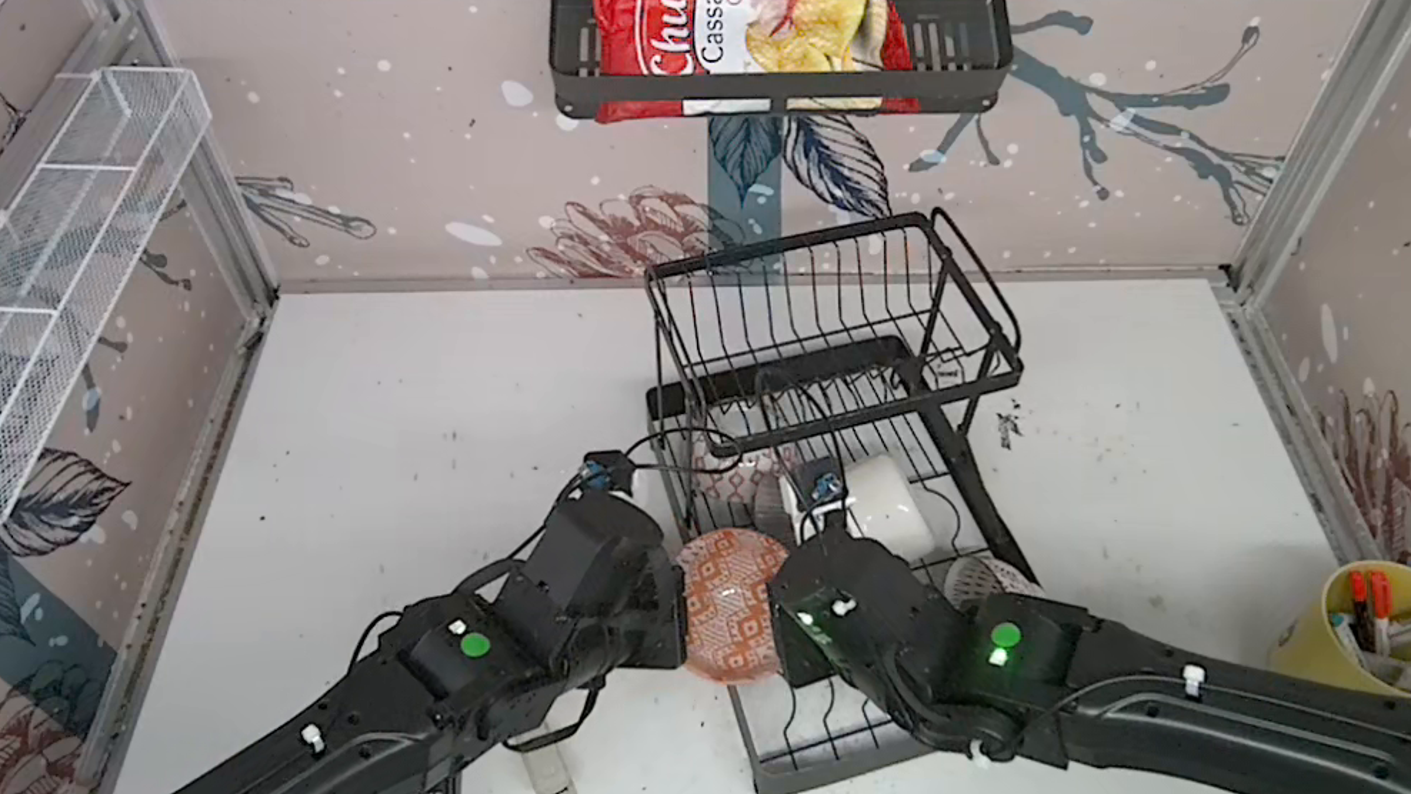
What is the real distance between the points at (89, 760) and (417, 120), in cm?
68.9
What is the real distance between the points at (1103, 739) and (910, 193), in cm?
78.7
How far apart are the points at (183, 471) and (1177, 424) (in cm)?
106.5
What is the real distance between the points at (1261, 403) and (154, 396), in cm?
122.6
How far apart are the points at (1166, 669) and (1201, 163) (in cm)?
81.6
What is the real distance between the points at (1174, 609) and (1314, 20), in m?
0.591
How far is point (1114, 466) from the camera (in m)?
1.069
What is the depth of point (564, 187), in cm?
117.4
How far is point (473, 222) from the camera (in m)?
1.215
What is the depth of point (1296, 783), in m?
0.465
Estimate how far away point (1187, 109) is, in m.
1.109
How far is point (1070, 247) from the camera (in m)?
1.260
